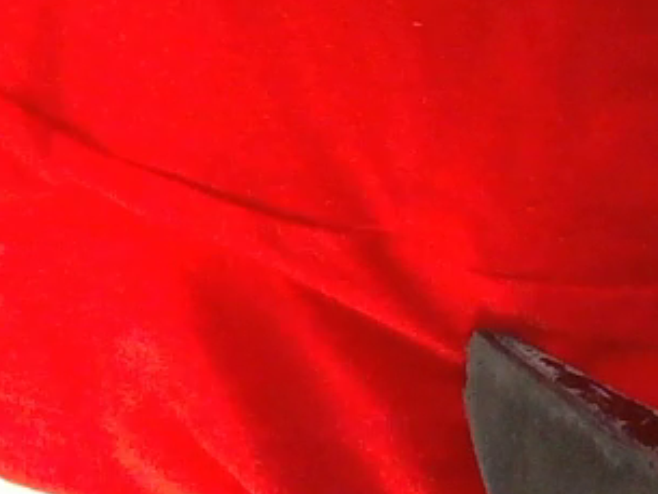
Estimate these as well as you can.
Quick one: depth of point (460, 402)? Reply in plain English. The depth of point (460, 402) is 16.0 centimeters.
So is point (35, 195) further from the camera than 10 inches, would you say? no
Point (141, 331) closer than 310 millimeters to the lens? yes
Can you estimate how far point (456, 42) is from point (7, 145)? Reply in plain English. The estimated distance from point (456, 42) to point (7, 145) is 9.1 centimeters.
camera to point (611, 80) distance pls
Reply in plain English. The distance between the lens and point (611, 80) is 13.0 centimeters.
